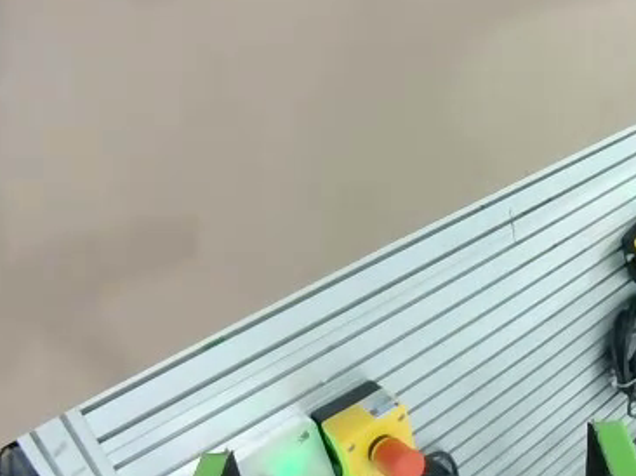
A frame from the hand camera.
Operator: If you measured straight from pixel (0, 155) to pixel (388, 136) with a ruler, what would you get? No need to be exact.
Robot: About 229 mm
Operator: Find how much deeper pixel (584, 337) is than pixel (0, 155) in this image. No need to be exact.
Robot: About 510 mm
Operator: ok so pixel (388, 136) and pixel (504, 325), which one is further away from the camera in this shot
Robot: Pixel (504, 325)
